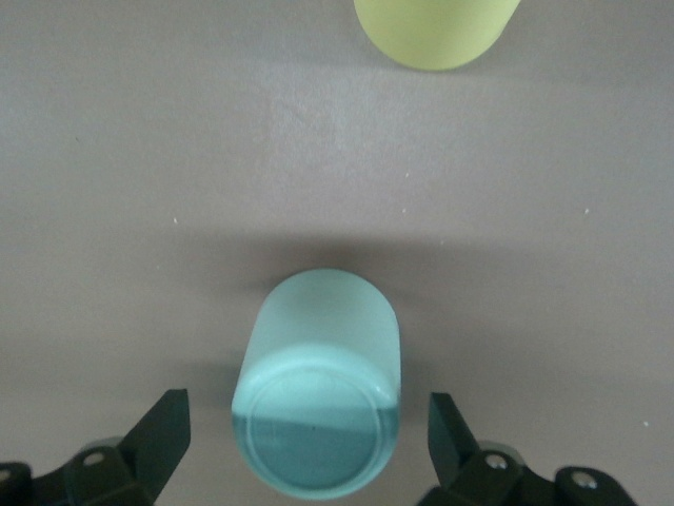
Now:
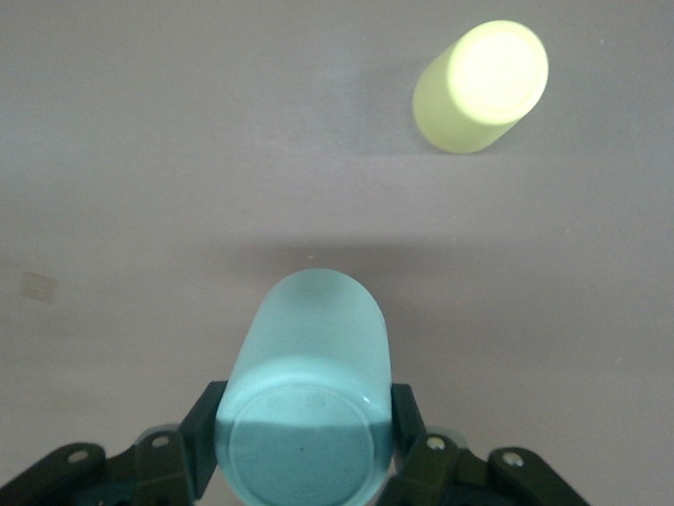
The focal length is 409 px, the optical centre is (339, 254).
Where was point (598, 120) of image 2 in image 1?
[656, 34]
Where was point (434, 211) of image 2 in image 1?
[379, 162]
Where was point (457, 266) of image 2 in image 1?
[410, 253]
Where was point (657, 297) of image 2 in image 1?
out of view
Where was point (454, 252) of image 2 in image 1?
[406, 231]
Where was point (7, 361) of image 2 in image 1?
out of view
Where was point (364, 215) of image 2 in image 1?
[269, 160]
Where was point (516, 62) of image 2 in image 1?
out of view
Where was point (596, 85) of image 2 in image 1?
out of view
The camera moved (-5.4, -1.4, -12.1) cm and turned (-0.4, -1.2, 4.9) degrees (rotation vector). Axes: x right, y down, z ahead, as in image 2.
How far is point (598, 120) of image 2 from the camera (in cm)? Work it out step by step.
In image 1: (656, 34)
Lens distortion: small
Without the rotation = (656, 34) rotated by (0.4, 1.2, -4.9) degrees = (651, -1)
Parallax in y = -1 - 120 = -121 px
Pixels from centre = -1 - 254 = -255 px
Depth = (focal length · move down - pixels from centre · move ahead) / parallax = (409 · (-1.4) - (-255) · (-12.1)) / (-121) = (-572.6 - 3085.5) / (-121) = -3658.1 / (-121) = 30.2 cm
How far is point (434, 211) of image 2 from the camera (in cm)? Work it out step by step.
In image 1: (379, 162)
Lens distortion: small
Without the rotation = (379, 162) rotated by (0.4, 1.2, -4.9) degrees = (380, 155)
Parallax in y = 155 - 211 = -56 px
Pixels from centre = 155 - 254 = -99 px
Depth = (focal length · move down - pixels from centre · move ahead) / parallax = (409 · (-1.4) - (-99) · (-12.1)) / (-56) = (-572.6 - 1197.9) / (-56) = -1770.5 / (-56) = 31.6 cm
